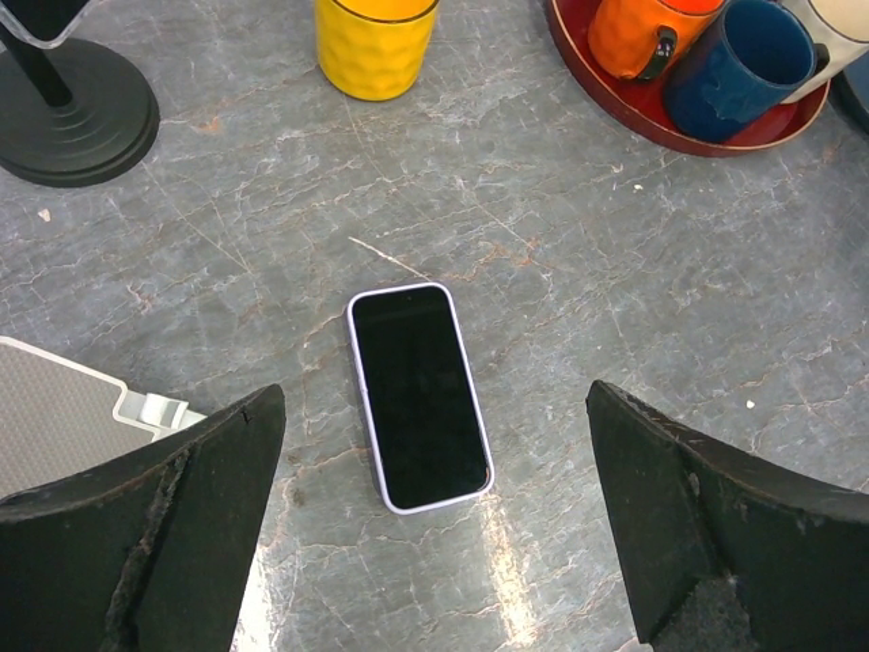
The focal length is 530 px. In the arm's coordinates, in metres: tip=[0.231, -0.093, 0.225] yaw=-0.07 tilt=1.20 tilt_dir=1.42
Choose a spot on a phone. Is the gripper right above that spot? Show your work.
Phone: at (429, 444)
Where the gripper would land: (374, 454)
Gap right in the picture ≈ 0.037 m
Gap up in the picture ≈ 0.008 m
Picture right, in the arm's axes = (cos(yaw), sin(yaw)) = (cos(-0.07), sin(-0.07)) = (0.998, -0.070)
Picture up, in the arm's axes = (-sin(yaw), cos(yaw)) = (0.070, 0.998)
Move = gap right × picture right + gap up × picture up = 0.037 × (0.998, -0.070) + 0.008 × (0.070, 0.998) = (0.037, 0.005) m
Goal = tip + move = (0.231, -0.093) + (0.037, 0.005) = (0.268, -0.088) m
Length of the move = √(0.037² + 0.005²) = 0.037 m
Lined up (within 0.02 m)? 0.037 ≥ 0.02, so no
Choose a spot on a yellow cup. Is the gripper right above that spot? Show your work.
Yellow cup: at (372, 41)
Where the gripper would land: (374, 454)
Gap right in the picture ≈ -0.015 m
Gap up in the picture ≈ 0.271 m
Picture right, in the arm's axes = (cos(yaw), sin(yaw)) = (cos(-0.07), sin(-0.07)) = (0.998, -0.070)
Picture up, in the arm's axes = (-sin(yaw), cos(yaw)) = (0.070, 0.998)
Move = gap right × picture right + gap up × picture up = -0.015 × (0.998, -0.070) + 0.271 × (0.070, 0.998) = (0.004, 0.272) m
Goal = tip + move = (0.231, -0.093) + (0.004, 0.272) = (0.235, 0.179) m
Length of the move = √(0.004² + 0.272²) = 0.272 m
Lined up (within 0.02 m)? 0.272 ≥ 0.02, so no
